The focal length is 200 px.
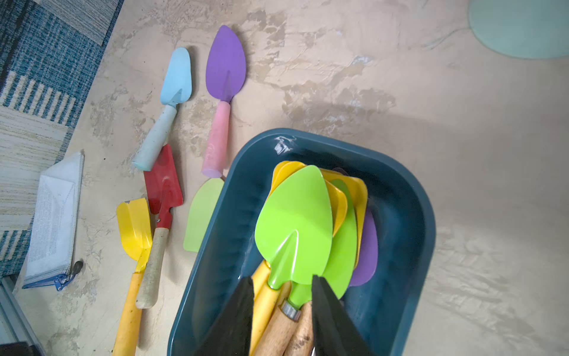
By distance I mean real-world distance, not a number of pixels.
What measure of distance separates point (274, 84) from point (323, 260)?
0.705ft

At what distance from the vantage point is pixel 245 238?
0.234 meters

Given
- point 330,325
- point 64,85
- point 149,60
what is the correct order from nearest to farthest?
point 330,325
point 149,60
point 64,85

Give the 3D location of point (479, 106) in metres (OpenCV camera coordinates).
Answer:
(0.181, -0.059, 0.182)

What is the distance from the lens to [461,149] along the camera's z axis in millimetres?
181

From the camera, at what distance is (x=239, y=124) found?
0.283m

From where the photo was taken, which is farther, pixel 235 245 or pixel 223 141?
pixel 223 141

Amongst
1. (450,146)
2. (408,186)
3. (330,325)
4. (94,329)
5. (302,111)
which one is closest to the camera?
(330,325)

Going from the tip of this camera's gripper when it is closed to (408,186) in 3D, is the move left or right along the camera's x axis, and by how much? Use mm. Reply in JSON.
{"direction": "right", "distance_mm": 87}

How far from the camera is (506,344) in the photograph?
15.1 centimetres

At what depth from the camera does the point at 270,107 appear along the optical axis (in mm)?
268

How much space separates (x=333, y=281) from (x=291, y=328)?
53mm

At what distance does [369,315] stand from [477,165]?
0.156 meters

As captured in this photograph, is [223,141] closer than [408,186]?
No

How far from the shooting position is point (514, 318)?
0.497 ft

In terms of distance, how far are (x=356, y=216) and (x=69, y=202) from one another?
1.851 ft

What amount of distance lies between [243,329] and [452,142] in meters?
0.222

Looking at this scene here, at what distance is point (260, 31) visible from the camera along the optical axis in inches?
11.79

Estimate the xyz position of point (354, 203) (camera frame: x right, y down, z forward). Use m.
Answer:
(0.062, 0.021, 0.167)

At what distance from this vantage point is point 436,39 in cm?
20.5

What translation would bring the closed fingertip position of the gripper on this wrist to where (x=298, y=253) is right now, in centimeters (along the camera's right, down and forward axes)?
(1.5, 1.2, 7.9)

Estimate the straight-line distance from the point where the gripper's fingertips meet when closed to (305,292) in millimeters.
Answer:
98

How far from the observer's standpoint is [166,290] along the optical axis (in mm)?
285

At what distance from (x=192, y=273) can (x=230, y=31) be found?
0.306 meters

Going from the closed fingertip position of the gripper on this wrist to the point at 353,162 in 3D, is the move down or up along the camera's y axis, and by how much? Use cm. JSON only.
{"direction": "up", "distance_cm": 6.2}

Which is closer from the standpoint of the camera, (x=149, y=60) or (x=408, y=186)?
(x=408, y=186)

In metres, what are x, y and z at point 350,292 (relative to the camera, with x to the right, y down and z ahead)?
(0.067, 0.105, 0.193)
